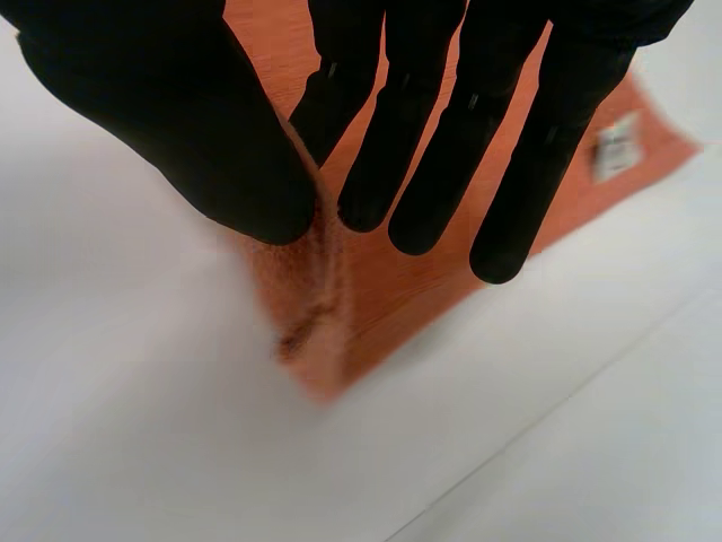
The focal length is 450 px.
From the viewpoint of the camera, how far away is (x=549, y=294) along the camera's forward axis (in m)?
0.24

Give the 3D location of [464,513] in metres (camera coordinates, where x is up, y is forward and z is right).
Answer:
(-0.110, 0.198, 0.048)

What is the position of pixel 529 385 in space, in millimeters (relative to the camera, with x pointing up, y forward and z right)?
(-60, 223, 87)

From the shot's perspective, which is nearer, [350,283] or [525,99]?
[350,283]

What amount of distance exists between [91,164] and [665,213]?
33.1 centimetres

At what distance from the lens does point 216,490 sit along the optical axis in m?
0.17

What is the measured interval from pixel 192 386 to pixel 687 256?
0.985 feet

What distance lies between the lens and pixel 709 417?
0.25 meters

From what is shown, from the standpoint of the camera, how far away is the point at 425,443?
0.20 metres

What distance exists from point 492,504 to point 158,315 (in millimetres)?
171

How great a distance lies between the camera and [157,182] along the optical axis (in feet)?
0.67

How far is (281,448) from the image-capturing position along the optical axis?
7.26 inches

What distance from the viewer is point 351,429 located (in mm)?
194

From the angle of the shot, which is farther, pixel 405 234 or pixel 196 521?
pixel 196 521

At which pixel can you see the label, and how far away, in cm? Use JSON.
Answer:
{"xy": [615, 146], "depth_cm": 29.1}

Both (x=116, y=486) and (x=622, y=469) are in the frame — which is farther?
(x=622, y=469)

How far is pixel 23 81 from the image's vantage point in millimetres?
200

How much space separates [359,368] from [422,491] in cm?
6.0
